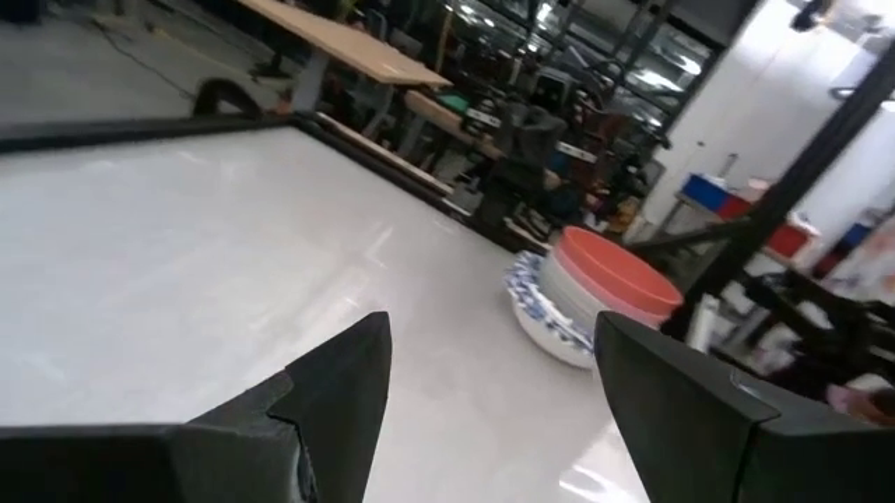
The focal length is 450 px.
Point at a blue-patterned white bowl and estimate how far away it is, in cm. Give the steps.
Position in the image: (554, 333)
Edges: (514, 263), (576, 365)
Apparent span = √((576 − 514)² + (365 − 263)²) = 119 px
True span ≈ 13.4 cm
Distance = focal length × true span / apparent span = 450 × 13.4 / 119 = 50.7 cm
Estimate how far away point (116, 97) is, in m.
2.06
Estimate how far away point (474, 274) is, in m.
0.61
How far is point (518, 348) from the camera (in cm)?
48.9
